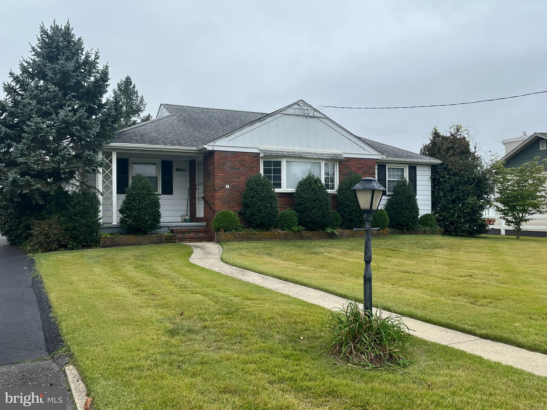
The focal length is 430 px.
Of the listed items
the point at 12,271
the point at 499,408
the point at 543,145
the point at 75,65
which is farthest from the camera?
the point at 543,145

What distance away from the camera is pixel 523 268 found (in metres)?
9.97

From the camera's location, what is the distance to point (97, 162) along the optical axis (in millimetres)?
13586

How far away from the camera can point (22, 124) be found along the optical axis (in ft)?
43.3

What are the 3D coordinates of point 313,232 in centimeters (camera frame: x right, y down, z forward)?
(147, 102, 1584)

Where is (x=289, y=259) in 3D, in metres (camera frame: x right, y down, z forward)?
(0.43, 1.43, 11.30)

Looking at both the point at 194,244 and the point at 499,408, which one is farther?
the point at 194,244

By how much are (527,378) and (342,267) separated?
6228mm

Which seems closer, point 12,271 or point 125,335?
point 125,335

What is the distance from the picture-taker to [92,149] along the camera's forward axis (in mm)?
13992

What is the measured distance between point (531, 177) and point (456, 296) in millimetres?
14772

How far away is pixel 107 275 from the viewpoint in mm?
8688

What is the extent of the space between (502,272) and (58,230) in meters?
12.1

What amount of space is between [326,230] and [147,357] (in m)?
12.3

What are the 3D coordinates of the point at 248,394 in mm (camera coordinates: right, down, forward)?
(-195, 1499, 3398)

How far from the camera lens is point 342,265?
10258mm

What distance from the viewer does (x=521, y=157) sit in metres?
28.4

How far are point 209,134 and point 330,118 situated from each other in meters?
4.97

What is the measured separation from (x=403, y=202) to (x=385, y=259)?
7.51m

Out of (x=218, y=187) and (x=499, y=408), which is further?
(x=218, y=187)

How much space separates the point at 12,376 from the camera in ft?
12.8

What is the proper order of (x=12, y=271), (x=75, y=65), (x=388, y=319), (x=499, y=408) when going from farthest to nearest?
(x=75, y=65), (x=12, y=271), (x=388, y=319), (x=499, y=408)

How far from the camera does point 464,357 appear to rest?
4.29 m
